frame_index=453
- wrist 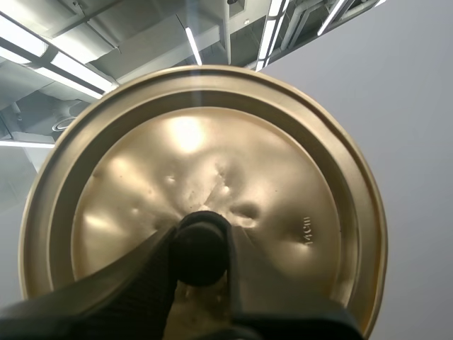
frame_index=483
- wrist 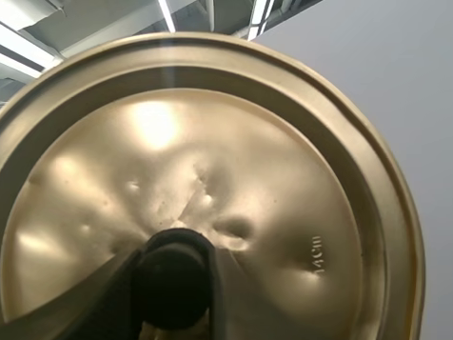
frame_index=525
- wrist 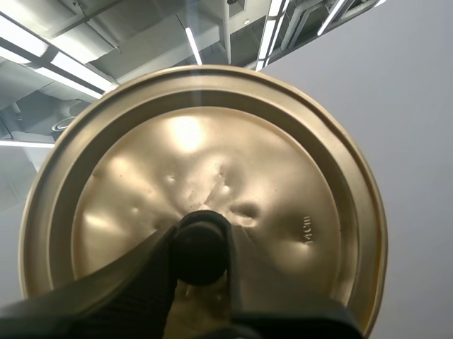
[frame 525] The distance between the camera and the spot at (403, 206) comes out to 0.338 m.
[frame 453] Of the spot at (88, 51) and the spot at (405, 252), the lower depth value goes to the spot at (405, 252).
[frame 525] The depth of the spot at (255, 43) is 1.729 m.
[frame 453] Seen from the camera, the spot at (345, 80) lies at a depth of 0.341 m.
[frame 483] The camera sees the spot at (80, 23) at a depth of 1.321 m.
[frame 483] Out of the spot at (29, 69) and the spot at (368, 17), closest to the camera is the spot at (368, 17).
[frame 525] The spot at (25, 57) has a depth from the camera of 0.938 m.
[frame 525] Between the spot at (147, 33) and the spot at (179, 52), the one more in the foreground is the spot at (147, 33).
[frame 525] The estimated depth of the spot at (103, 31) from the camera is 1.148 m.
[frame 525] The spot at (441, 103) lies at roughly 0.334 m from the camera.
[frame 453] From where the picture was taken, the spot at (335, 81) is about 0.340 m away.
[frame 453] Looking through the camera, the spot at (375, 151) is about 0.337 m away.
